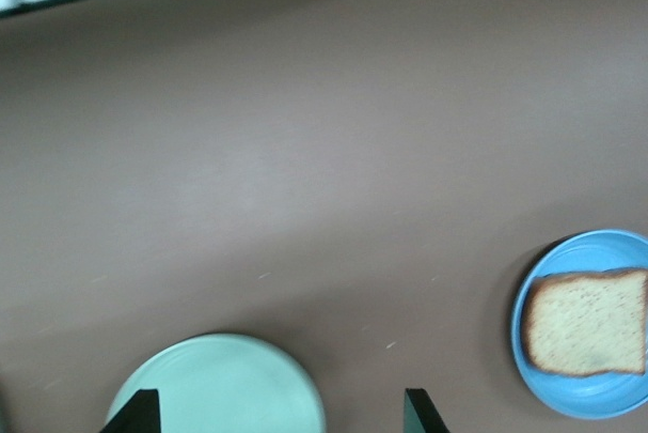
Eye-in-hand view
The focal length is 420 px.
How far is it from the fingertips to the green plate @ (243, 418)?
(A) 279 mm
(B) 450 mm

(A) 279 mm

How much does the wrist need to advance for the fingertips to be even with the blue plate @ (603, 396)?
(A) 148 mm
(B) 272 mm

(B) 272 mm

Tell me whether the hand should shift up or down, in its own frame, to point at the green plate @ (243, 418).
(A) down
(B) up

(A) down

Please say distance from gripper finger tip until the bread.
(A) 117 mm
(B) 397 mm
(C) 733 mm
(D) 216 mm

(B) 397 mm

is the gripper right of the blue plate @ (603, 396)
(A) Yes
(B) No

(B) No

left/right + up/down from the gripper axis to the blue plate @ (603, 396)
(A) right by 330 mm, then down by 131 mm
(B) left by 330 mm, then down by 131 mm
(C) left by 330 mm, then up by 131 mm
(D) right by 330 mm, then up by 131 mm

(A) right by 330 mm, then down by 131 mm

